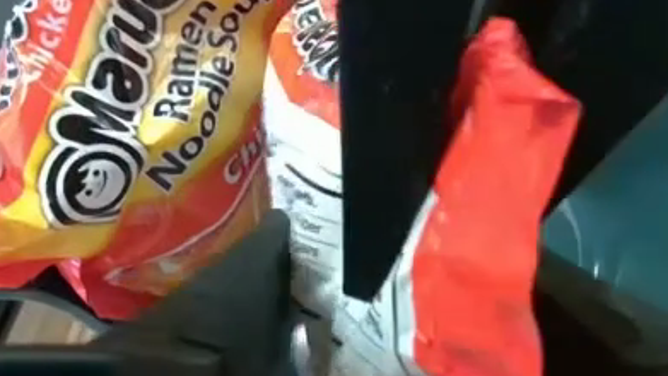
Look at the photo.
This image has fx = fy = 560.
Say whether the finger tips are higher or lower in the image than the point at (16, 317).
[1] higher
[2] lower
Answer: [1] higher
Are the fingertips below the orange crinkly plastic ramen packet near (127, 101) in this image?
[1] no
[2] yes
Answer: [2] yes
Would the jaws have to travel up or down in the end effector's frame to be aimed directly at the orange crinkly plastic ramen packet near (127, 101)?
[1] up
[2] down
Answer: [1] up
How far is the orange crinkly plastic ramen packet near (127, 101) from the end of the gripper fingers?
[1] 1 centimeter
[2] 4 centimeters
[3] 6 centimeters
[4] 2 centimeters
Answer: [3] 6 centimeters
